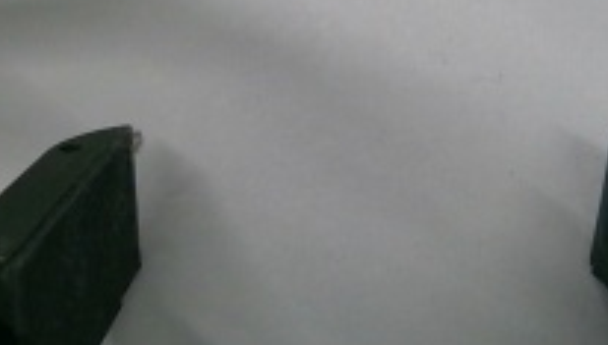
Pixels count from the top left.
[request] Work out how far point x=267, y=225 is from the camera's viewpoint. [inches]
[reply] 4.2 inches.
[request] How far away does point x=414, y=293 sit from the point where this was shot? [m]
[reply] 0.101 meters.
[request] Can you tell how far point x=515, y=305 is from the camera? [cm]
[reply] 10.0 centimeters.
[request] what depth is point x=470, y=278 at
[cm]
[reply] 10.2 centimeters.
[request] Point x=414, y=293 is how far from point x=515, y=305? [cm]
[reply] 1.5 centimeters.
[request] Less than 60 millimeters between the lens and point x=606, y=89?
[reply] Nope.
